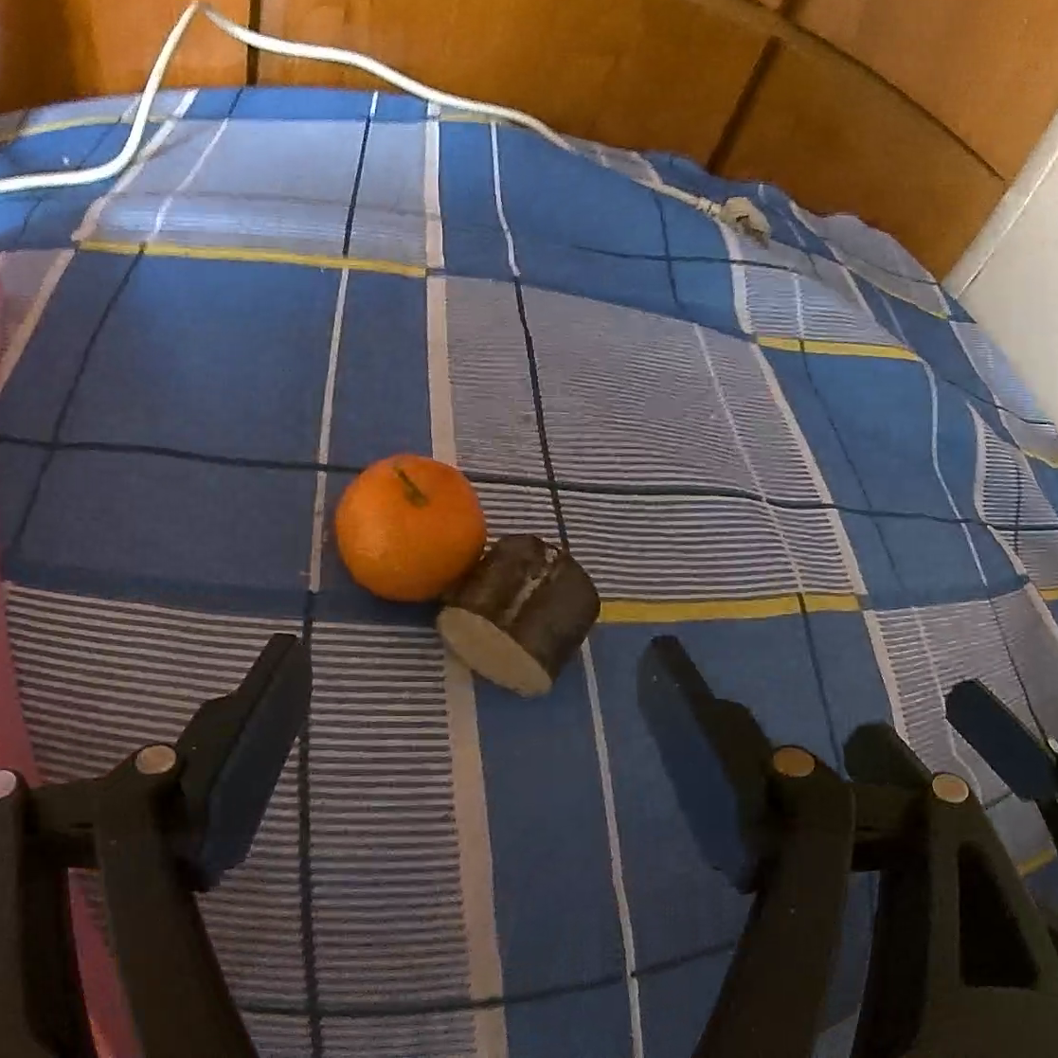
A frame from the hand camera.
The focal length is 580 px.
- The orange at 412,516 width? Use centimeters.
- ~3.8 centimeters
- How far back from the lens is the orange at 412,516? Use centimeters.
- ~14.1 centimeters
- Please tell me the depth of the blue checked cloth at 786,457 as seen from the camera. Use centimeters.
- ~23.8 centimeters
